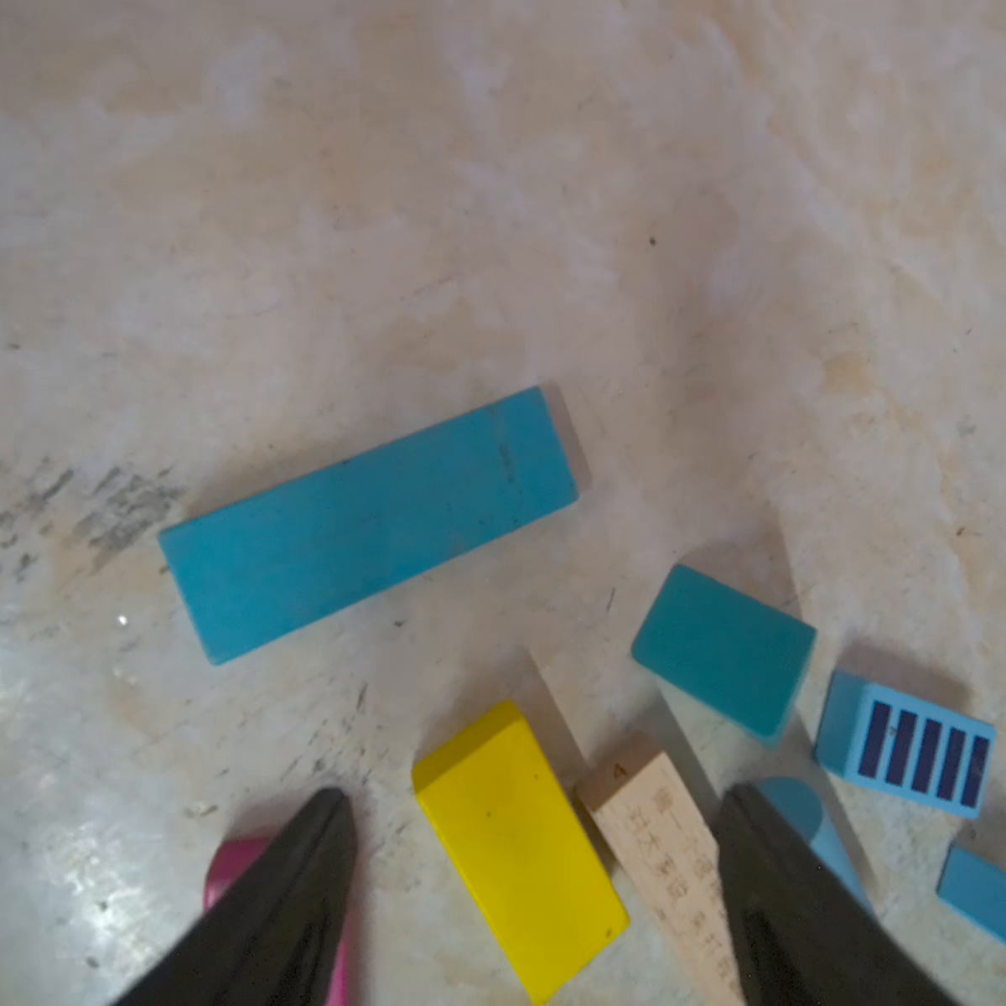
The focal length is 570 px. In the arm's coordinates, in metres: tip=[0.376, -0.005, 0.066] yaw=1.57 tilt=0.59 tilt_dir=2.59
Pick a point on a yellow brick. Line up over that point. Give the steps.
Yellow brick: at (515, 850)
Where the gripper would land: (471, 724)
Error right in the picture ≈ 0.009 m
Error up in the picture ≈ -0.026 m
Picture right, in the arm's axes = (cos(yaw), sin(yaw)) = (cos(1.57), sin(1.57)) = (0.001, 1.000)
Picture up, in the arm's axes = (-sin(yaw), cos(yaw)) = (-1.000, 0.001)
Move = error right × picture right + error up × picture up = 0.009 × (0.001, 1.000) + (-0.026) × (-1.000, 0.001) = (0.026, 0.009) m
New position = tip + move = (0.376, -0.005) + (0.026, 0.009) = (0.402, 0.004) m
Distance to move = √(0.026² + 0.009²) = 0.028 m
Already lined up (within 0.02 m)? 0.028 ≥ 0.02, so no
